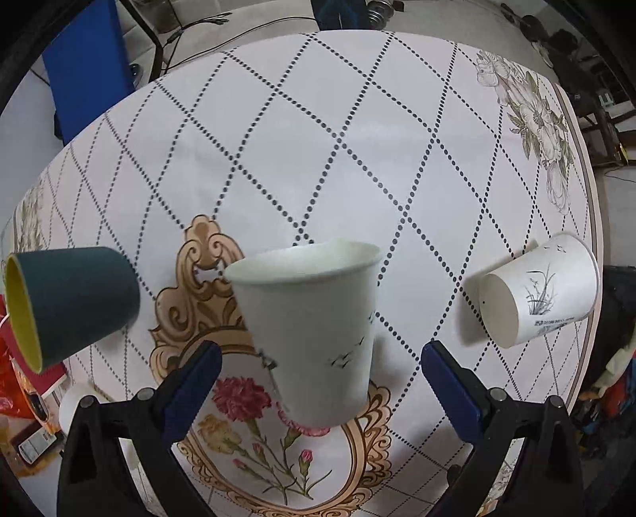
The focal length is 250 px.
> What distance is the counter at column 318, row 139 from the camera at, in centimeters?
~14.5 cm
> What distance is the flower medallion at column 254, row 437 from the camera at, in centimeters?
~17.3 cm
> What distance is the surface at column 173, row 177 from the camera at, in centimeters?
~14.6 cm
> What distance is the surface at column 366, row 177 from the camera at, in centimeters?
~14.8 cm
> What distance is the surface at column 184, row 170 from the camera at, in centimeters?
~14.6 cm
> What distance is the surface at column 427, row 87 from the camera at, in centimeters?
~13.8 cm
